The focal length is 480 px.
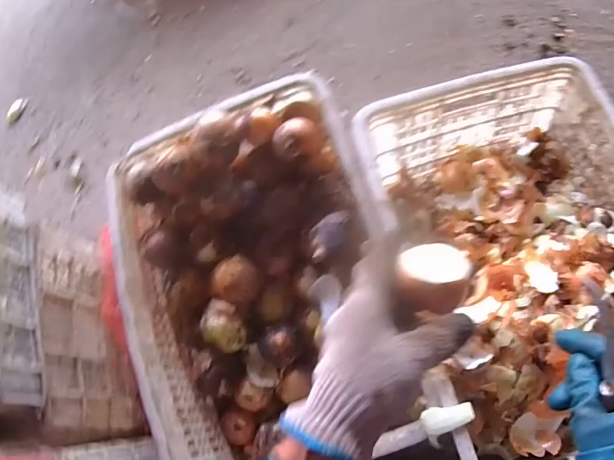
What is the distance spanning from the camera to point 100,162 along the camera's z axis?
3.465ft

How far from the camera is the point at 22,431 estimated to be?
53.9 centimetres

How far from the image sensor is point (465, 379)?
492 mm

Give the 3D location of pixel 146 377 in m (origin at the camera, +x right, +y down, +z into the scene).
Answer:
(-0.212, 0.179, 0.576)

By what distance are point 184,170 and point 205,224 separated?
109 mm

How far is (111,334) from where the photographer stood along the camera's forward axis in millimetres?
820

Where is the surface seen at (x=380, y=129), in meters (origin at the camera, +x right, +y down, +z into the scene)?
(0.099, -0.143, 0.663)

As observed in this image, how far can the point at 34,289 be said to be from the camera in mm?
643

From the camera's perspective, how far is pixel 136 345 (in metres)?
0.591

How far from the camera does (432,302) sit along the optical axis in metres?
0.328

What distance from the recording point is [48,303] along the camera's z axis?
2.182 feet

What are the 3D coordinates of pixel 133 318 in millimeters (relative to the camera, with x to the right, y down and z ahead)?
(-236, 110, 610)

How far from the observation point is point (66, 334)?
68.8 cm
